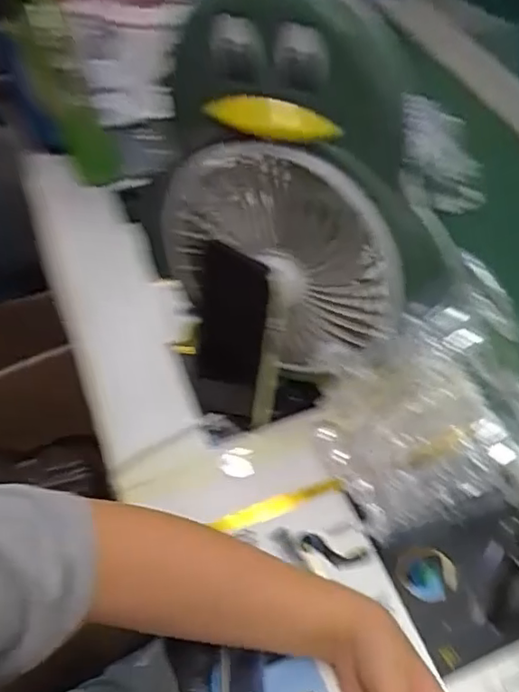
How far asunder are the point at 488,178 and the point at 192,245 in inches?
17.28

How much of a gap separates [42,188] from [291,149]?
554mm

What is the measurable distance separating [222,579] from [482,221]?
0.588 m

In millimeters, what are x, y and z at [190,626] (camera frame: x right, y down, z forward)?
(-47, 189, 373)

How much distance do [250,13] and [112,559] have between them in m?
0.343

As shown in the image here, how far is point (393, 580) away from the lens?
41.8 cm

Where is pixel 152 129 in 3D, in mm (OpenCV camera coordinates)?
(-130, -269, 984)

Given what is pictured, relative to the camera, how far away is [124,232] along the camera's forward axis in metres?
0.837

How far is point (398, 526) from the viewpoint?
44.5 centimetres

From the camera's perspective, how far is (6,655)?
350mm

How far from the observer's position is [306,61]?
1.379 feet

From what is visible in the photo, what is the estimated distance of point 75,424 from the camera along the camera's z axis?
2.926 feet

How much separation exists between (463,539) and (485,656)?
0.319 feet

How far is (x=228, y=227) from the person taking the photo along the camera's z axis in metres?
0.518

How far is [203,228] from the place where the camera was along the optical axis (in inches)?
20.50

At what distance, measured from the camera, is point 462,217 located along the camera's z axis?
0.770m

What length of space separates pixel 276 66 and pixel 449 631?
0.399 meters

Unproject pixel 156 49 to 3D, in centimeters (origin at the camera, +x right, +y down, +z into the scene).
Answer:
(-12.9, -40.4, 108.7)
